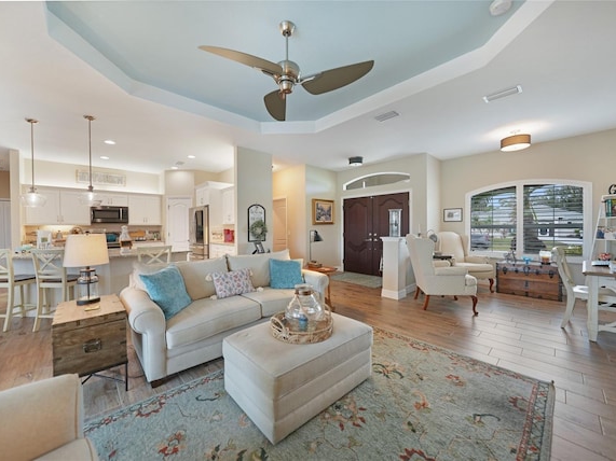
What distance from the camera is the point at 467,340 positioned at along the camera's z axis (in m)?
2.92

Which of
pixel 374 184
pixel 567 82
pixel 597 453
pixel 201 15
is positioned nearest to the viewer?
pixel 597 453

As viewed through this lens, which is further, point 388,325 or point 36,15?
point 388,325

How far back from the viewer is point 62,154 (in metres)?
5.13

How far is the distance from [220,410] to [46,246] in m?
4.89

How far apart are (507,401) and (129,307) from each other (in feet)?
10.1

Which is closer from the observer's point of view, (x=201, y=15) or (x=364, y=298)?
(x=201, y=15)

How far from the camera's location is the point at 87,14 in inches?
77.0

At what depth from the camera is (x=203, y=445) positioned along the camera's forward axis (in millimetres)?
1515

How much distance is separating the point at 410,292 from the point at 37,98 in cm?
613

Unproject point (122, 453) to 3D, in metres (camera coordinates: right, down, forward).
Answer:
(-1.08, 1.30, 1.44)

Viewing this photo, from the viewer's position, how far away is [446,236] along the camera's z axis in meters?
5.51

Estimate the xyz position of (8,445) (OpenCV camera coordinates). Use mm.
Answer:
(-1032, 740, 840)

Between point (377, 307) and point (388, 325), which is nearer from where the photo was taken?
point (388, 325)

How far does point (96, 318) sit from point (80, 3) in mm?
2379

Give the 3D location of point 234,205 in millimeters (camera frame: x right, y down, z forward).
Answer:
(-1403, -479, 4801)

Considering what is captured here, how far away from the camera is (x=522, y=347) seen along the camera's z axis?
277 cm

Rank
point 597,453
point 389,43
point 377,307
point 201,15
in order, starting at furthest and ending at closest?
point 377,307 > point 389,43 > point 201,15 > point 597,453

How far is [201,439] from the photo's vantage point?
1552mm

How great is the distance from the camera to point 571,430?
1.69 m

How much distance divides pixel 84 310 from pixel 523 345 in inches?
166

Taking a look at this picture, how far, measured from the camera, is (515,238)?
5.26 metres

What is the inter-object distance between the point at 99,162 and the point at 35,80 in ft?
12.7
